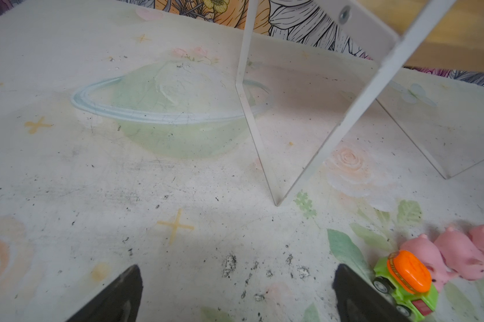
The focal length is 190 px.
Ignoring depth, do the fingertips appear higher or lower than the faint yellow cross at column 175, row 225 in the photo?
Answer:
Lower.
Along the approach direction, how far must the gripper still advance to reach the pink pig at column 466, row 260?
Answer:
7.6 centimeters.
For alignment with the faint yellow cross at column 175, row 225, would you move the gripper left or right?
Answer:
Left.
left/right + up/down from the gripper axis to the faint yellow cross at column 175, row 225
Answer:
Left: 5.7 centimeters, down: 4.0 centimeters.
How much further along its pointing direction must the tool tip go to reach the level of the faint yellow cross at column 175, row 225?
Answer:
7.9 centimeters.
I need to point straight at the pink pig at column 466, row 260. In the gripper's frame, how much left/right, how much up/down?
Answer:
Right: 23.8 centimeters, down: 8.5 centimeters.
